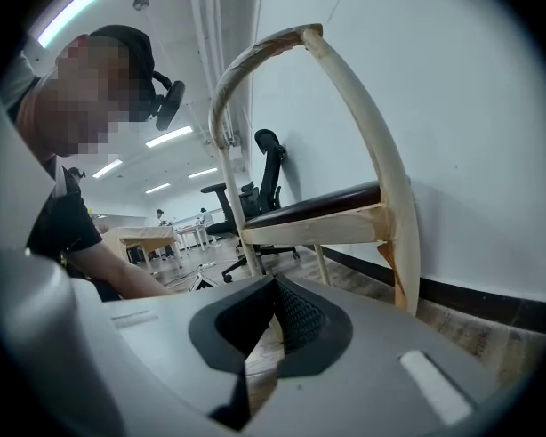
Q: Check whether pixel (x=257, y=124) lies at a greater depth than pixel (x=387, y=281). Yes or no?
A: Yes.
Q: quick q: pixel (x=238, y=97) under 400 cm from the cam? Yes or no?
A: Yes.
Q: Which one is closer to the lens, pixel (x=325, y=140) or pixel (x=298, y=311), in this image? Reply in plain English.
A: Pixel (x=298, y=311).
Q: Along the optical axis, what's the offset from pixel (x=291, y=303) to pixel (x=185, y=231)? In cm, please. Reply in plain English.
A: By about 336.1 cm.
